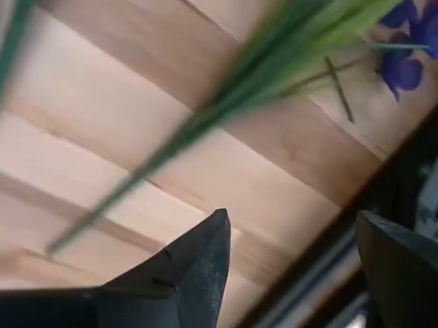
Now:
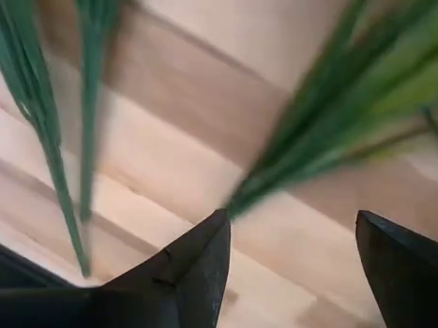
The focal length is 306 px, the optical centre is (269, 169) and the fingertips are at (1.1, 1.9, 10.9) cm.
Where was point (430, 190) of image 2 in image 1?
[328, 125]
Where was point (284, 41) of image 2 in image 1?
out of view
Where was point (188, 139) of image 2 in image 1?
[134, 75]
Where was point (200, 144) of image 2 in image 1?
[145, 82]
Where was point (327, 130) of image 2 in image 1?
[267, 71]
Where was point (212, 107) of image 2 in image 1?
[164, 44]
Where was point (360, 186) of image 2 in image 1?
[281, 122]
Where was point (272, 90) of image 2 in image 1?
[223, 34]
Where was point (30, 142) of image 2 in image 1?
out of view
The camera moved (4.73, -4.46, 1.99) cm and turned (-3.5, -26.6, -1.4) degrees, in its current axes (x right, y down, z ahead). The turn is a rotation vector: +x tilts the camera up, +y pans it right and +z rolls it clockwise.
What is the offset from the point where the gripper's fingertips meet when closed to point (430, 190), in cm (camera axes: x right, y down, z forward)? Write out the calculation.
In image 1: (328, 125)
Lens distortion: small
Without the rotation = (328, 125) rotated by (3.5, 26.6, 1.4) degrees = (508, 96)
Parallax in y = 96 - 190 = -94 px
Pixels from centre = 96 - 169 = -73 px
Depth = (focal length * move down - pixels from centre * move ahead) / parallax = (306 * (-4.46) - (-73) * 1.99) / (-94) = (-1364.76 - (-145.27)) / (-94) = -1219.49 / (-94) = 13.0 cm
Right of the camera = (x - centre x) * depth / focal length = (430 - 269) * 13.0 / 306 = 6.8 cm
Down from the camera = (y - centre y) * depth / focal length = (190 - 169) * 13.0 / 306 = 0.9 cm
From the fingertips = (right, down, depth) - fingertips = (6.8, 0.9, 13.0) - (1.1, 1.9, 10.9) = (5.7, -1.0, 2.1) cm
Would the fingertips close on that exact spot? no
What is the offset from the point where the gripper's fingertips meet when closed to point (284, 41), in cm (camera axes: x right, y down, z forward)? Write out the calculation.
In image 1: out of view, so can't triangulate
Depth ~ 11.5 cm
Right of the camera = (x - centre x) * depth / focal length = (284 - 269) * 11.5 / 306 = 0.6 cm
Down from the camera = (y - centre y) * depth / focal length = (41 - 169) * 11.5 / 306 = -4.8 cm
From the fingertips = (right, down, depth) - fingertips = (0.6, -4.8, 11.5) - (1.1, 1.9, 10.9) = (-0.5, -6.7, 0.6) cm
Would the fingertips close on that exact spot? no
